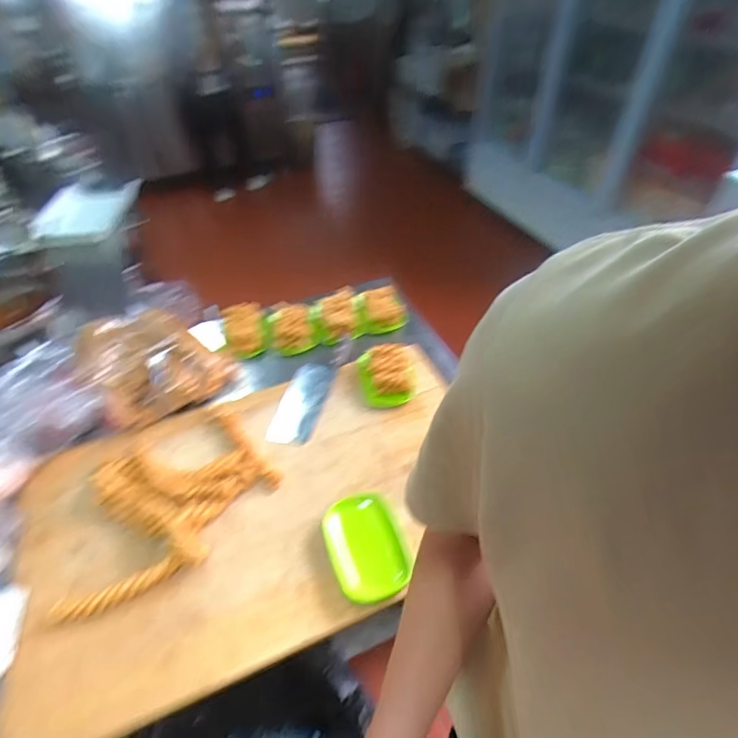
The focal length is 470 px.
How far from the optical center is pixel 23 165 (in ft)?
6.871

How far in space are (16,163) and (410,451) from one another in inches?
89.52

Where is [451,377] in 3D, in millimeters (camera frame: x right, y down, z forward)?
(194, 21, 1107)

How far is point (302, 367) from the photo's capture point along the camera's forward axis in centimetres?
111.4

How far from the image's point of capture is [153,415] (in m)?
0.975

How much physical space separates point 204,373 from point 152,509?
331 mm

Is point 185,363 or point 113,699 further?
point 185,363

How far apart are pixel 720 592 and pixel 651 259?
0.127 m

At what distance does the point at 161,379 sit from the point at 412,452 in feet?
1.782

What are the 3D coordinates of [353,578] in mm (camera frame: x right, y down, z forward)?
(-24, 320, 712)

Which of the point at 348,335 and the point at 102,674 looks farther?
the point at 348,335

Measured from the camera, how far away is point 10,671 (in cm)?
66.0

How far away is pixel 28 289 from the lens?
1.302 metres

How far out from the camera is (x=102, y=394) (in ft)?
3.111

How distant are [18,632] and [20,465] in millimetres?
315

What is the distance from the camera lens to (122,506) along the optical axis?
0.826m

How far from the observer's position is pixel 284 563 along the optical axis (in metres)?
0.773

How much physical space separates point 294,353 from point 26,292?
31.77 inches

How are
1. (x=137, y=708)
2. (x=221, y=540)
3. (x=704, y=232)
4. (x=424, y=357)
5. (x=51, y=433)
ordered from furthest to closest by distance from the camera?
1. (x=424, y=357)
2. (x=51, y=433)
3. (x=221, y=540)
4. (x=137, y=708)
5. (x=704, y=232)

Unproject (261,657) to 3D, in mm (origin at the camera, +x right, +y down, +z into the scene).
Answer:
(-154, 411, 666)

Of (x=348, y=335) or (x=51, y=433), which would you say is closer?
(x=51, y=433)

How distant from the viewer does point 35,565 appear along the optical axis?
75.6 cm

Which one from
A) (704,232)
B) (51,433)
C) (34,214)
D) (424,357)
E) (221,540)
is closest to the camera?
(704,232)
